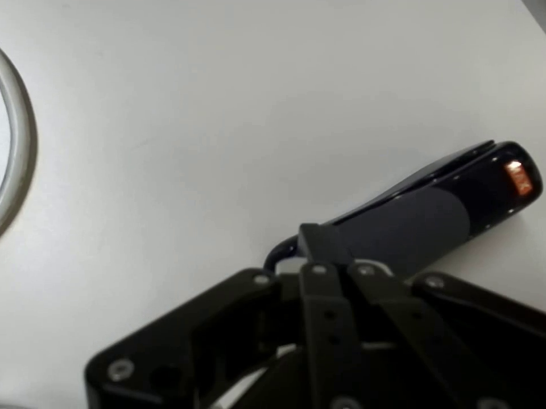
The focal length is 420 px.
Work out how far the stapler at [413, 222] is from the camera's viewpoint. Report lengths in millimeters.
178
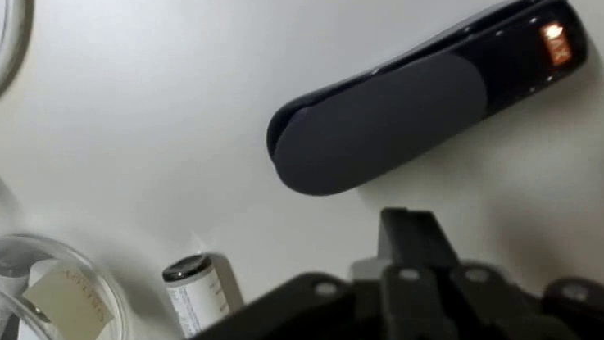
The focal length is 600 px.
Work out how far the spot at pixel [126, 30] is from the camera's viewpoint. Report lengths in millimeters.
278
